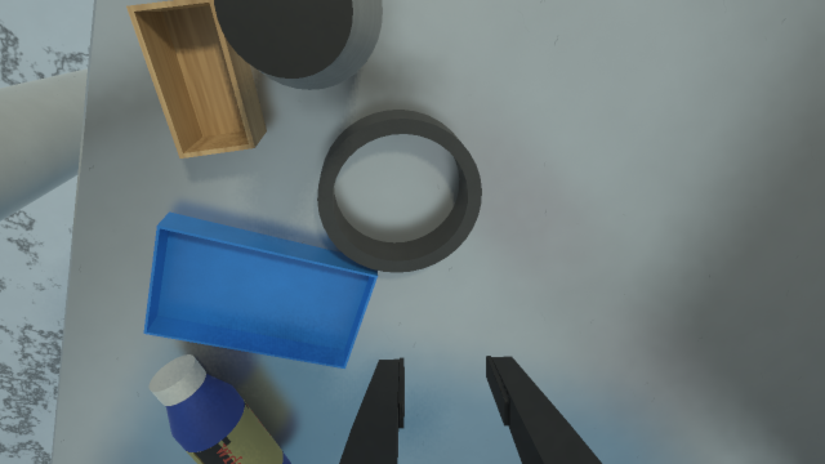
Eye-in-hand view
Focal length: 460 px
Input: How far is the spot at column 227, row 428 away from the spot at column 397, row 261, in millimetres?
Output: 157 millimeters.
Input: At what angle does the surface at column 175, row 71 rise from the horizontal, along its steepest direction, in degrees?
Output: 88°.
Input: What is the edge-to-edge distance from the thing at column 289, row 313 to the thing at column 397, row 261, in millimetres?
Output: 7 millimeters.
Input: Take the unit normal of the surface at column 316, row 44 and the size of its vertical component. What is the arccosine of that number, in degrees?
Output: 0°.
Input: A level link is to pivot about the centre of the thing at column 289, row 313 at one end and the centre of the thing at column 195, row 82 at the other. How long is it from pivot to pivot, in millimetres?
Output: 133 millimeters.
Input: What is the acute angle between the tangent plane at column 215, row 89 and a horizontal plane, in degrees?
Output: 0°.
